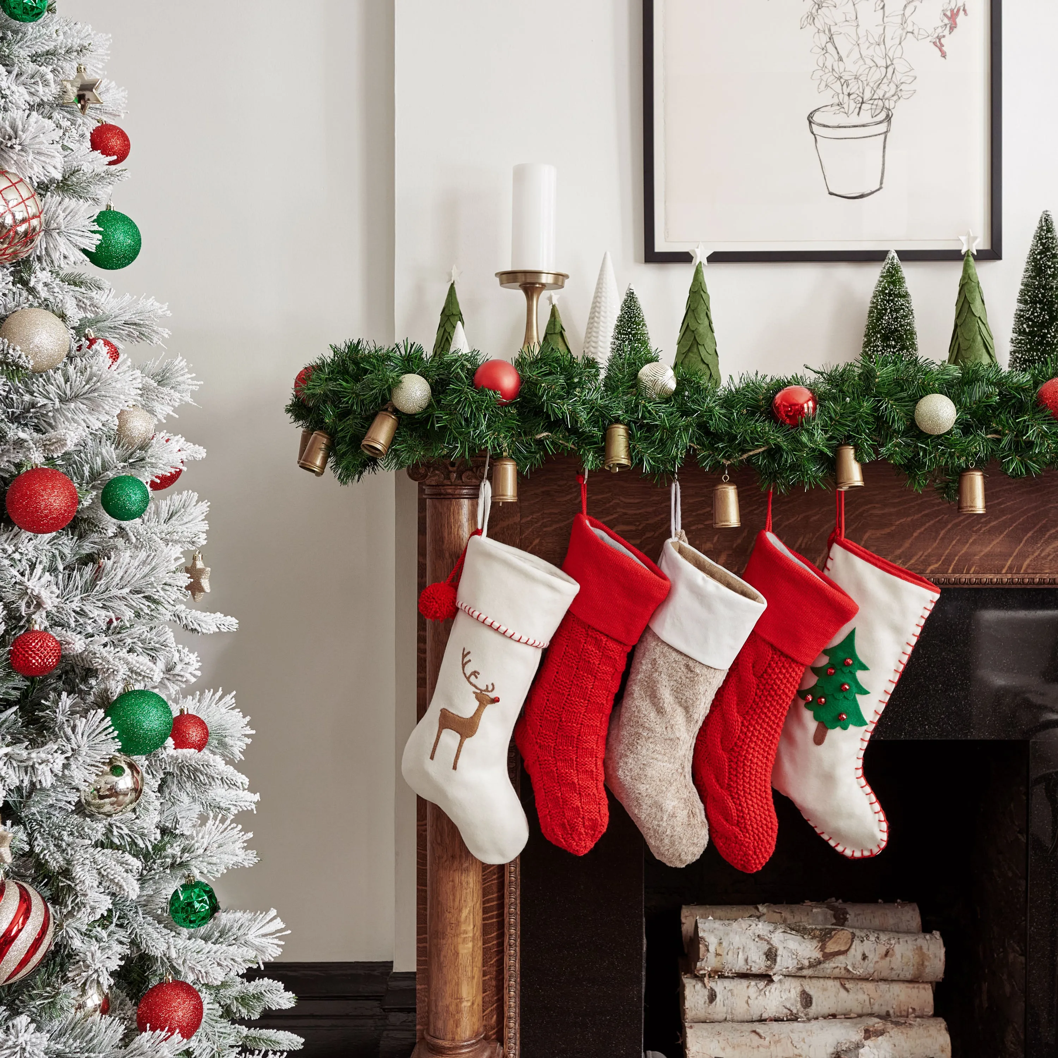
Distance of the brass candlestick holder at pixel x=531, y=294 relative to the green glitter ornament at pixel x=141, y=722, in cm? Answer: 86.9 cm.
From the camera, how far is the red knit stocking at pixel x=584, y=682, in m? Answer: 1.720 m.
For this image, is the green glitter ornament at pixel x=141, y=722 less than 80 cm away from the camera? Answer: No.
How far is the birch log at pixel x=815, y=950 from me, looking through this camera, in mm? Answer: 1954 mm.
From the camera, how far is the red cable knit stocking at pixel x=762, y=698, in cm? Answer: 172.0 cm.
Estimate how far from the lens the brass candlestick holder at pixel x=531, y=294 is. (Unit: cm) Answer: 184.9 cm.
